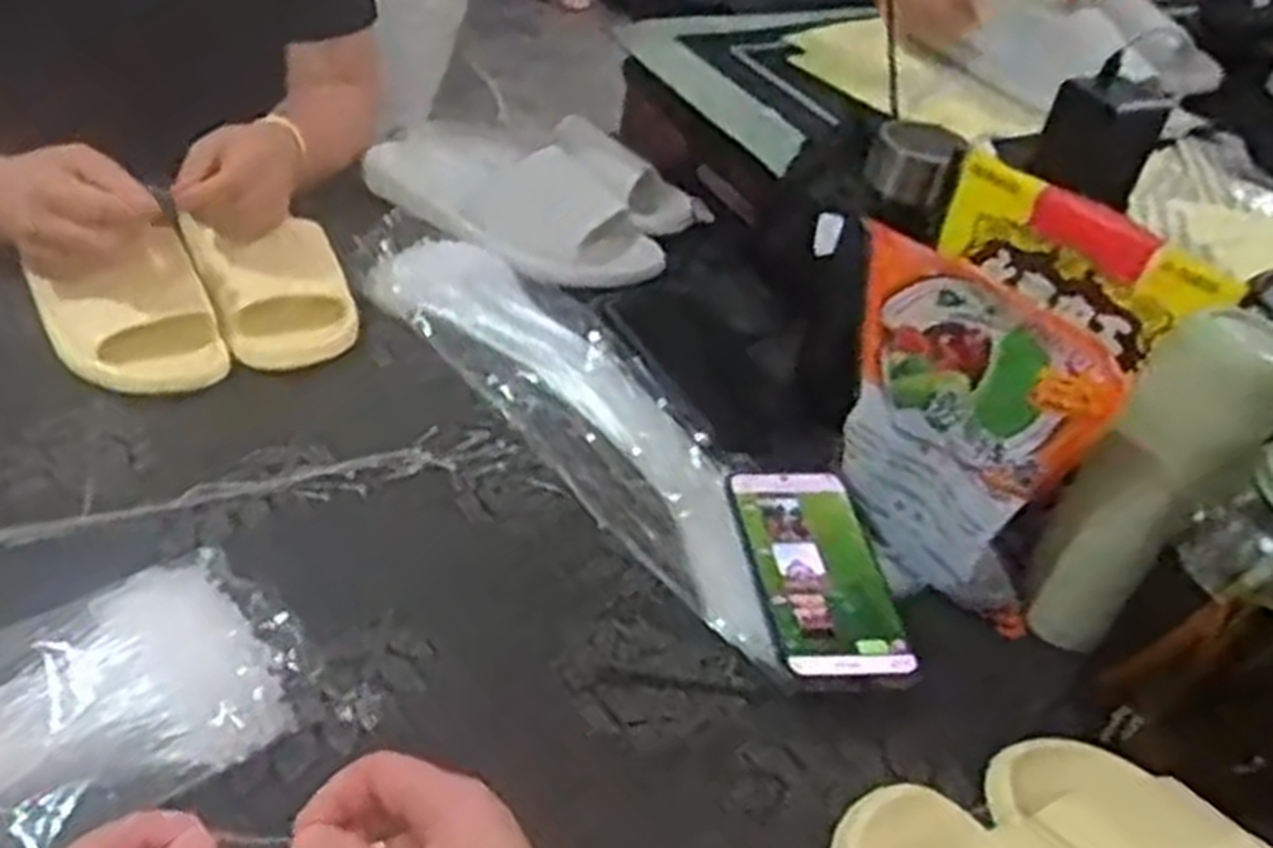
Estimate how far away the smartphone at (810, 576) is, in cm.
68.4
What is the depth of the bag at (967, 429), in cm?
69.2
